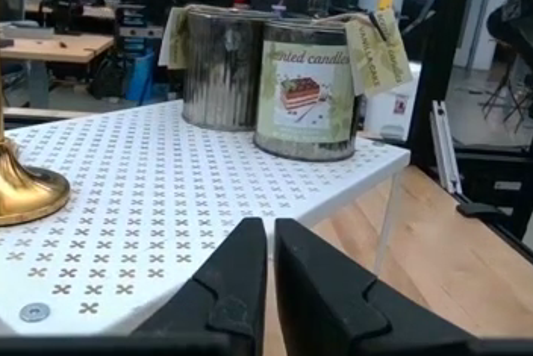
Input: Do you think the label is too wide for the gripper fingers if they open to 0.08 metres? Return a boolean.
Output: false
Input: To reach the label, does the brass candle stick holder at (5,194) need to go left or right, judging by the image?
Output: right
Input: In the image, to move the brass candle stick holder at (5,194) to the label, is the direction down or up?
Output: up
